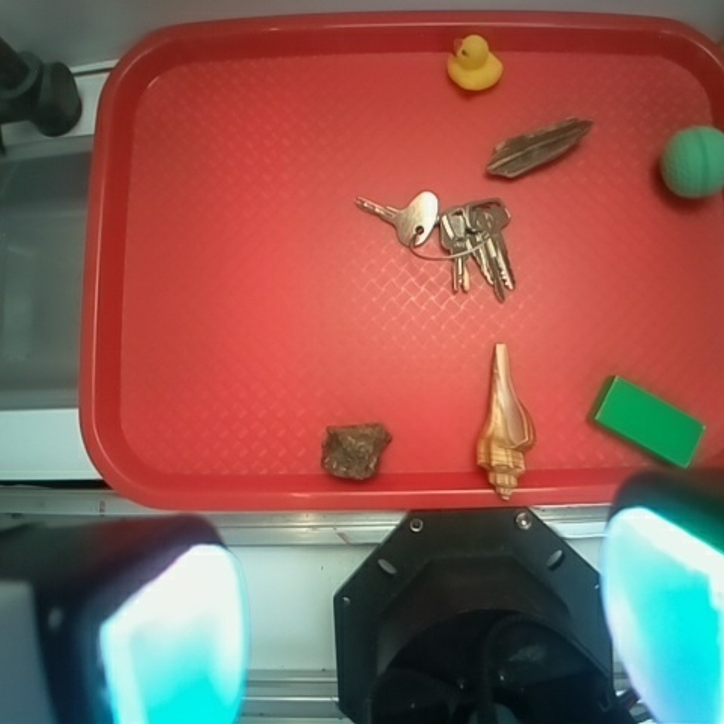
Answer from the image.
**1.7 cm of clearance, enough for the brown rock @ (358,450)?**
No.

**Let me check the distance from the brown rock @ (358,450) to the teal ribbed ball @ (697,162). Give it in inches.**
10.2 in.

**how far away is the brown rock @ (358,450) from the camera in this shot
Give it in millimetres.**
263 mm.

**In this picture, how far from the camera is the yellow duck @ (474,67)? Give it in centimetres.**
29.9 cm.

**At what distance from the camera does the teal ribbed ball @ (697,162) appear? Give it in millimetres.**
285 mm.

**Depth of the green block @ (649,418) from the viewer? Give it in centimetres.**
28.1 cm.

